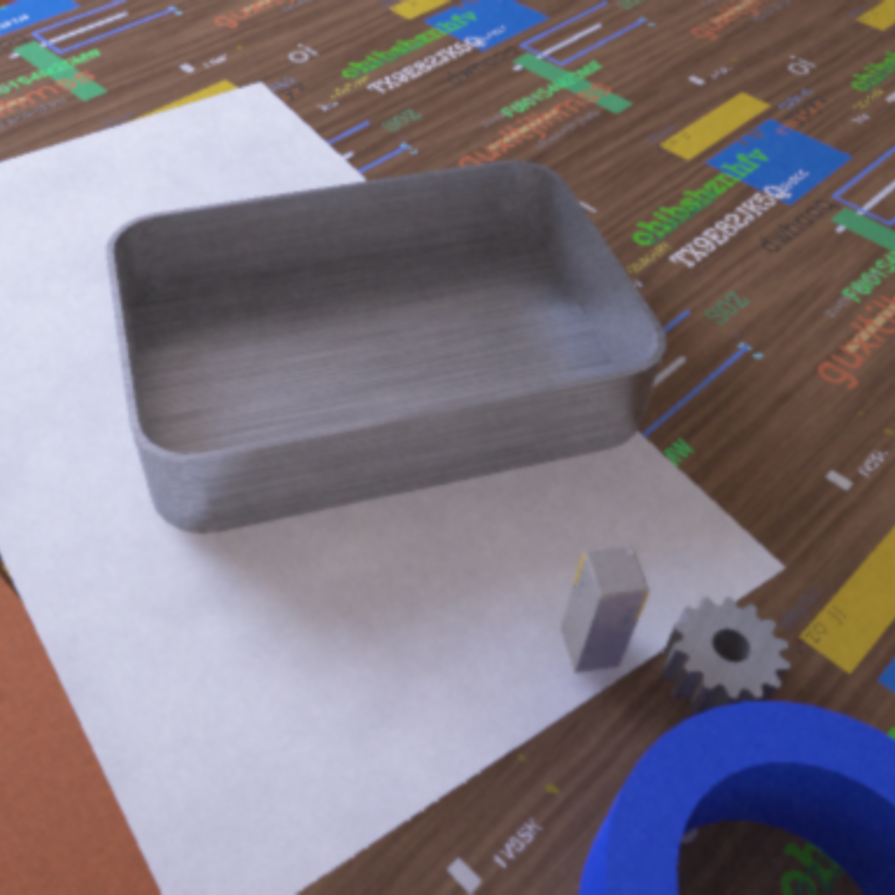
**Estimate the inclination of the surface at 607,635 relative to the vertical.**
0 deg

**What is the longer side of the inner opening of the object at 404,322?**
8.4 in

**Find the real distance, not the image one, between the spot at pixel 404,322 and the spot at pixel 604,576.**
7.6 in

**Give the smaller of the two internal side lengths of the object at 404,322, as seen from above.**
5.8 in

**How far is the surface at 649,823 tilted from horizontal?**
0 deg

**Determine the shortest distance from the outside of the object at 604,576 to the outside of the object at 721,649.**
0.6 in

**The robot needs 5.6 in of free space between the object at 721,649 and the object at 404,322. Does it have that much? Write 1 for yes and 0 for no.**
0

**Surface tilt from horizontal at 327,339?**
0 deg

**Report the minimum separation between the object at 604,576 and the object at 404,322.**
3.0 in

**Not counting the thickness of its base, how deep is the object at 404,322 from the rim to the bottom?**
1.7 in

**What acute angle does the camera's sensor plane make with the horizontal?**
40 deg

